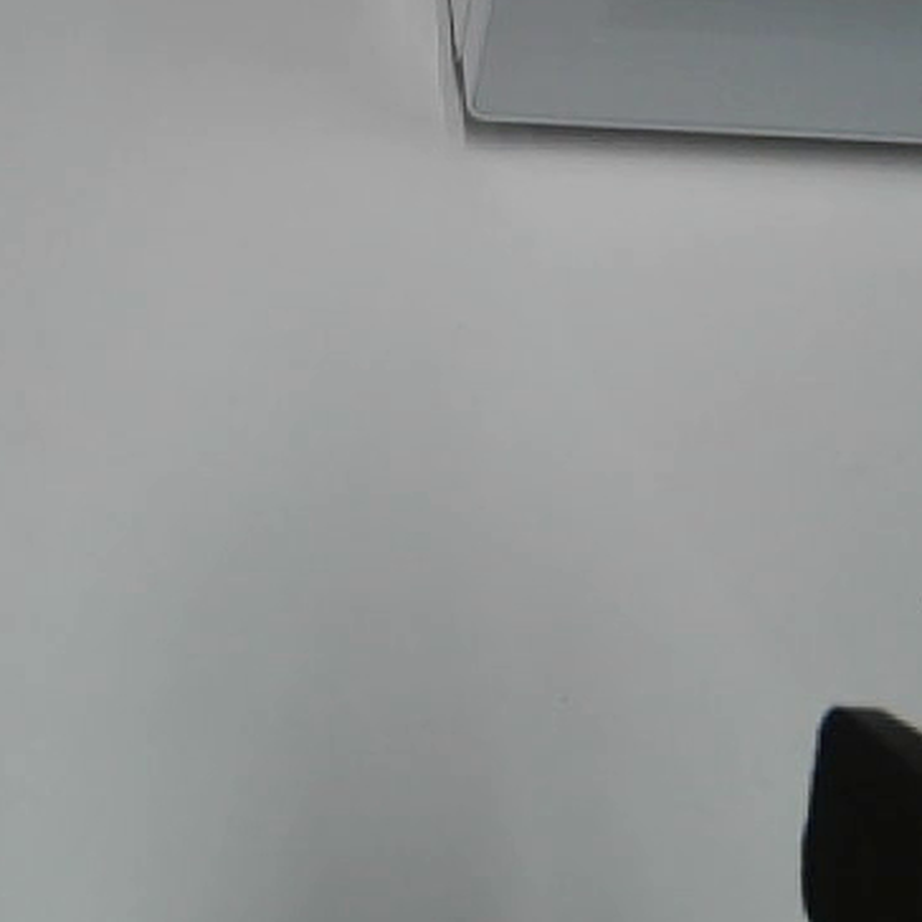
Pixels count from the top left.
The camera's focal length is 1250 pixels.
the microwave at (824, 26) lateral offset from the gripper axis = 150 millimetres right
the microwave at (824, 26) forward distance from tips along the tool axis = 339 millimetres
